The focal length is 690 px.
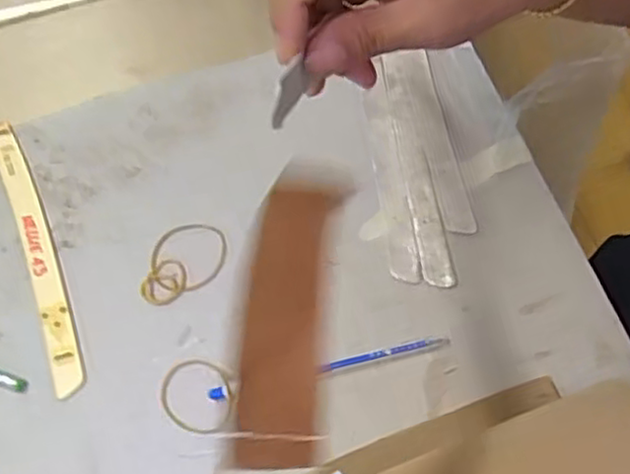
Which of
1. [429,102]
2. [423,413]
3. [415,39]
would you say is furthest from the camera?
[429,102]

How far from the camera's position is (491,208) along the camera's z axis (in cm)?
43.4

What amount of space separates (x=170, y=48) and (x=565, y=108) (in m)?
0.290

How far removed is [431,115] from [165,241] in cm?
19.3

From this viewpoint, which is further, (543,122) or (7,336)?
(543,122)

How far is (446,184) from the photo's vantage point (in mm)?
445

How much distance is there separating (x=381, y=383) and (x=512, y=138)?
186 millimetres

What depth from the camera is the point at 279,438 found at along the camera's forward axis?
17.4 centimetres

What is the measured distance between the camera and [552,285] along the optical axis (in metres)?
0.406

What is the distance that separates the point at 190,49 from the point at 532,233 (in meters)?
0.277

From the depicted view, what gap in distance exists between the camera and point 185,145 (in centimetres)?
48.7

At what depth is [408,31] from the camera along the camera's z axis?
0.947ft

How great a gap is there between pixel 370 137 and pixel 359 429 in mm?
194

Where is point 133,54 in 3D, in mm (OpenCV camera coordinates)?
(-127, -128, 525)

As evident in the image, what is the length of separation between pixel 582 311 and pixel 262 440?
0.922 ft

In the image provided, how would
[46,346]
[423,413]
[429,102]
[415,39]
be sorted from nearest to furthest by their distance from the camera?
1. [415,39]
2. [423,413]
3. [46,346]
4. [429,102]

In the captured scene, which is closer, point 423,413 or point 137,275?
point 423,413

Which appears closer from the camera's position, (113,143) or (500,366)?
(500,366)

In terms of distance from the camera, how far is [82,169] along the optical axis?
48.4 centimetres

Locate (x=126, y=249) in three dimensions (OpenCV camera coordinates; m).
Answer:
(-0.117, 0.009, 0.452)

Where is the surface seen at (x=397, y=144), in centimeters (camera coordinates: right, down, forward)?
(5.6, -6.0, 46.3)

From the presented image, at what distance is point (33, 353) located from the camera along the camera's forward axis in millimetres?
425

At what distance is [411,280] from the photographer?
0.418 m
